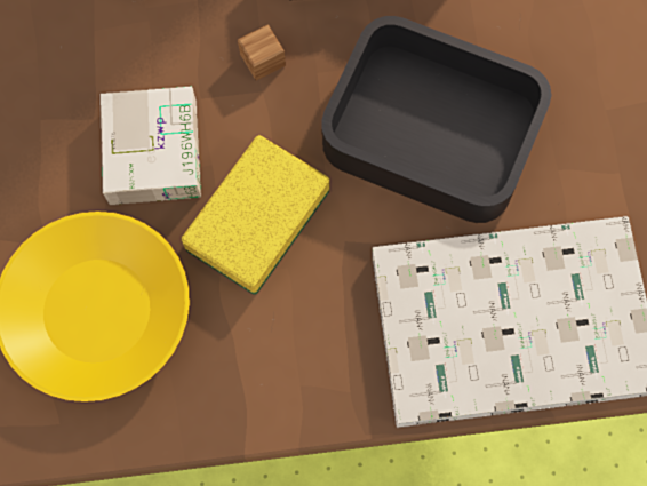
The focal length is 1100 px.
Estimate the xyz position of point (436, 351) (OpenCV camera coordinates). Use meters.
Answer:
(0.081, 0.078, 0.792)

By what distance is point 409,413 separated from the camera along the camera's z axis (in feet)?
2.55

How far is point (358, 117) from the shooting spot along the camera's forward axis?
2.846 ft

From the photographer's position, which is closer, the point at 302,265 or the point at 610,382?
the point at 610,382

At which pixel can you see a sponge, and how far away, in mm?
(256,214), 819 mm

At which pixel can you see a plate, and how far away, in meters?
[90,307], 0.822 meters

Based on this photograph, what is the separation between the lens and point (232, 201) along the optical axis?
2.698ft

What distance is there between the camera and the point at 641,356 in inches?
31.04

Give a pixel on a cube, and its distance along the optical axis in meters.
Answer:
[262,52], 0.859 meters

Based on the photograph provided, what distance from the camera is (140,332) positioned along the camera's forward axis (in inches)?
32.09

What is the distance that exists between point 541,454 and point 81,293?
95.1 cm

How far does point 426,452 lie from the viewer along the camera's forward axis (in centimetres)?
159.4

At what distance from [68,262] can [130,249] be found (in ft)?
0.16

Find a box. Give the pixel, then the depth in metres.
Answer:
(150, 145), 0.836 metres

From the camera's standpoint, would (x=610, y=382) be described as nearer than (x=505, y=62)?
Yes

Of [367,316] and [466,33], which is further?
[466,33]

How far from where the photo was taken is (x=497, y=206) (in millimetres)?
812

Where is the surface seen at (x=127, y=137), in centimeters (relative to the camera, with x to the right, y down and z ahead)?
(-14.9, -8.0, 83.9)

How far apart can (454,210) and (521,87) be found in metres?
0.12

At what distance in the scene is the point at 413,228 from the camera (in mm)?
841

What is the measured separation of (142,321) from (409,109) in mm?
266
